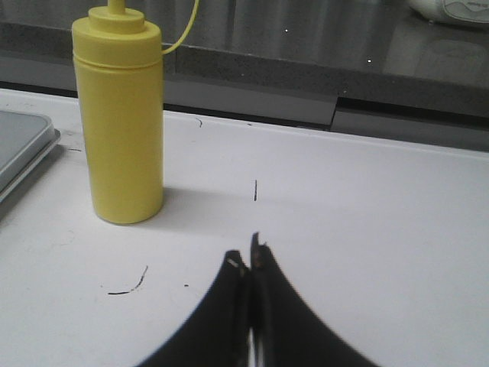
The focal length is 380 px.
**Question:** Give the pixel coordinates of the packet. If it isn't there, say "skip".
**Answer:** skip

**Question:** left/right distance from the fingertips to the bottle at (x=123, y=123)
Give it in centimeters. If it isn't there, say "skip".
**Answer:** Left: 9 cm.

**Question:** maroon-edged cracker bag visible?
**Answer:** Nope.

